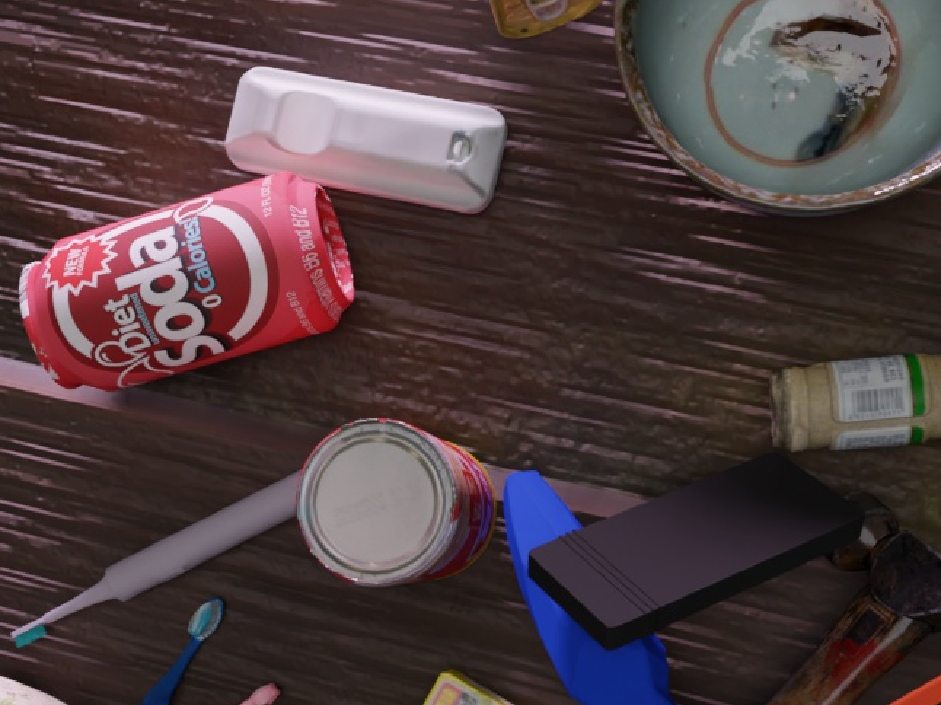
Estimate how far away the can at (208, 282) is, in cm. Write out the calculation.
Edge pixels: (24, 330), (345, 239)
True size: about 15.5 cm
Size in pixels = sqrt((345 - 24)^2 + (330 - 239)^2) = 334 px
Focal length: about 1340 px
Depth = focal length * true size / size in pixels = 1340 * 15.5 / 334 = 62.2 cm
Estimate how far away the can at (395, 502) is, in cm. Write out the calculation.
Edge pixels: (296, 500), (496, 500)
True size: about 8.6 cm
Size in pixels = 496 - 296 = 200 px
Depth = focal length * true size / size in pixels = 1340 * 8.6 / 200 = 57.6 cm
